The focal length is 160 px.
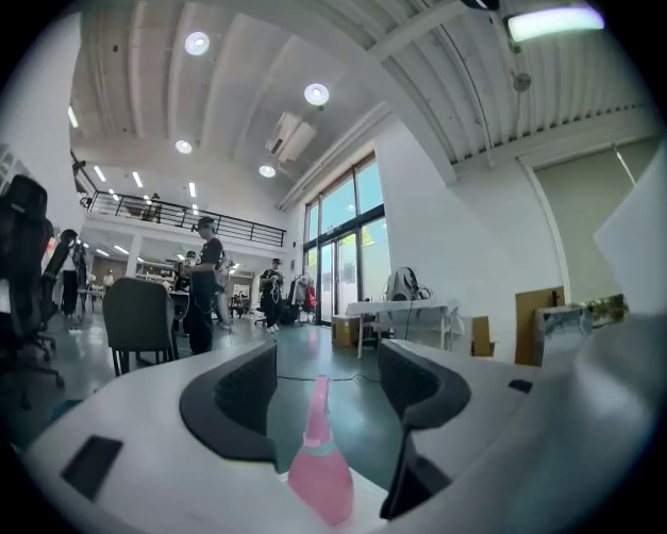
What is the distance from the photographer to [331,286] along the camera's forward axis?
4.301 meters

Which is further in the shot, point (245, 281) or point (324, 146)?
point (245, 281)

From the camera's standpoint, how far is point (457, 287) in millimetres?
1830

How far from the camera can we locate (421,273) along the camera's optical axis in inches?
88.59

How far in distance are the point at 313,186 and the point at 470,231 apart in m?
4.831

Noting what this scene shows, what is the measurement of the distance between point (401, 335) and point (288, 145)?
5583 mm

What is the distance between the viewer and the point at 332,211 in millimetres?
4827

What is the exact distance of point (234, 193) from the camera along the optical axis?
514.0 centimetres

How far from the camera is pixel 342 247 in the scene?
4246 mm

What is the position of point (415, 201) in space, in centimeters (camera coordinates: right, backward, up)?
(139.0, -242.0, 110.2)

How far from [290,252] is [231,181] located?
3.686m

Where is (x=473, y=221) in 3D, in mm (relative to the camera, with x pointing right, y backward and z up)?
(1900, -1713, 600)

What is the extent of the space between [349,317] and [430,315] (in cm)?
127.9

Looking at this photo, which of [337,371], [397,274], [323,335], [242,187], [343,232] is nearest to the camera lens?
[337,371]

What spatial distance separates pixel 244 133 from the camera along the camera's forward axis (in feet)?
12.726

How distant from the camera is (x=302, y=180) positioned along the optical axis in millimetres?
5052

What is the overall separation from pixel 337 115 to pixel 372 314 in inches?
200.19

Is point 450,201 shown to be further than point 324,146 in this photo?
No

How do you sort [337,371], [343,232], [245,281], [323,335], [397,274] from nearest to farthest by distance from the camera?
1. [337,371]
2. [397,274]
3. [323,335]
4. [343,232]
5. [245,281]

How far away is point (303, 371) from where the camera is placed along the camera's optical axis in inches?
58.34

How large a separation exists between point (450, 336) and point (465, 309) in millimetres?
469

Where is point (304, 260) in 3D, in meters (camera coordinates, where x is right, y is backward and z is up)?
(-1.032, -5.651, 0.249)

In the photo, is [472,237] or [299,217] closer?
[472,237]
